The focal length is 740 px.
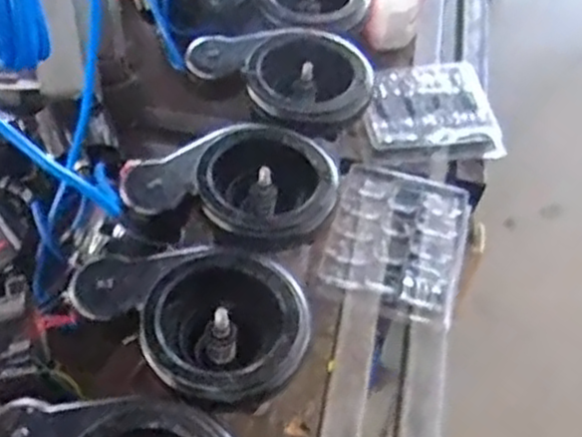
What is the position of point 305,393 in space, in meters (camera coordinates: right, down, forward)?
(0.013, 0.160, 0.675)

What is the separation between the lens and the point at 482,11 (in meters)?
0.995

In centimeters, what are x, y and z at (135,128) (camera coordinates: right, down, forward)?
(-19.0, -11.0, 89.1)

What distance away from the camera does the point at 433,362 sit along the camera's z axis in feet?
2.295

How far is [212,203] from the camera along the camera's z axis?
0.565 m

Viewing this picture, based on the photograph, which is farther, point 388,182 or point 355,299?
point 388,182

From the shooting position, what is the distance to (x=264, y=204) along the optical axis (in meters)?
0.599

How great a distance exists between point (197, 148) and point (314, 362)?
0.235m

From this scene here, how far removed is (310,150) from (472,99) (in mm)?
375

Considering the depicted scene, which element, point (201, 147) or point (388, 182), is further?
point (388, 182)

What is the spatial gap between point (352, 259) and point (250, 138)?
19.8 centimetres

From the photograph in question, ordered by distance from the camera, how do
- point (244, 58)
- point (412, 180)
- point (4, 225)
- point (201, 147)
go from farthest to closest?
1. point (412, 180)
2. point (4, 225)
3. point (244, 58)
4. point (201, 147)

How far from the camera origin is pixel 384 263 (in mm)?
743

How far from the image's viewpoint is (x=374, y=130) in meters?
0.854

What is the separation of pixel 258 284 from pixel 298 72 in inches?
9.02

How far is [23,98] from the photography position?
823mm

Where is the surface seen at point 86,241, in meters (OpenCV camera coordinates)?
(-0.190, 0.022, 0.675)

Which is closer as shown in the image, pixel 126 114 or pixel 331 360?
pixel 331 360

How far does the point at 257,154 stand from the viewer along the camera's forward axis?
2.001 feet

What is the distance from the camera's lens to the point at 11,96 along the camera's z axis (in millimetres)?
822

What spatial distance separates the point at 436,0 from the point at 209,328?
0.686 meters

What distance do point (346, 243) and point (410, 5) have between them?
0.329 metres

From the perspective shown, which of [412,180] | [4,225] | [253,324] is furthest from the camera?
[412,180]
